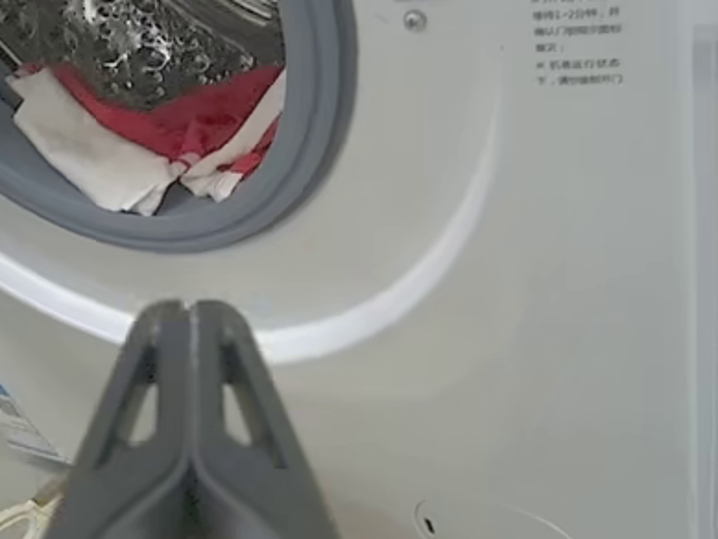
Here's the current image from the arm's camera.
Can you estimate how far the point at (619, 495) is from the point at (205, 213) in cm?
~24.1cm

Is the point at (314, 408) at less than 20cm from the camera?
no

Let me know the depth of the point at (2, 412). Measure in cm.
~69.7cm

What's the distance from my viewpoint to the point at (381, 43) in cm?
~34.9cm

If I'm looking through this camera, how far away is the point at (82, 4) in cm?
~52.9cm

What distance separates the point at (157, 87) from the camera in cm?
~53.6cm

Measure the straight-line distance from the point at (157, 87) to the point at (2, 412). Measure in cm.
~32.2cm

